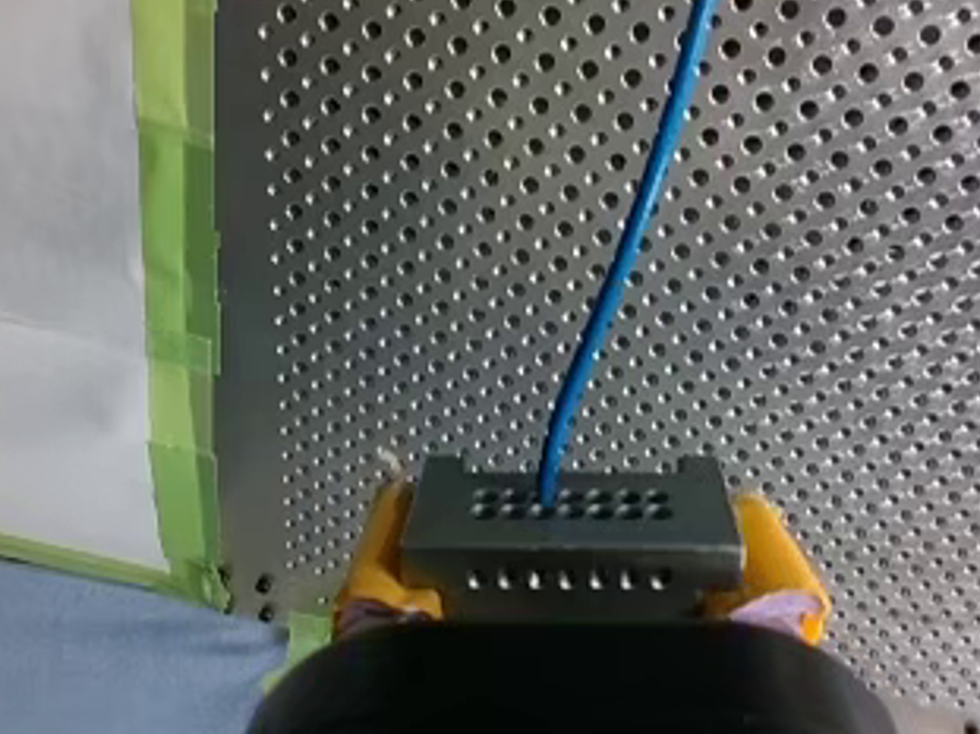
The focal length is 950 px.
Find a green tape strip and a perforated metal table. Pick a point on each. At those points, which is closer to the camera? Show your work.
Green tape strip: at (178, 294), depth ~ 53.7 cm
Perforated metal table: at (909, 215), depth ~ 45.1 cm
Depths: 45.1 < 53.7
Closer to the camera: perforated metal table
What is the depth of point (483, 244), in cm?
49.3
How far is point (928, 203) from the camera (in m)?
0.444
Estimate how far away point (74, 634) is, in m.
0.716
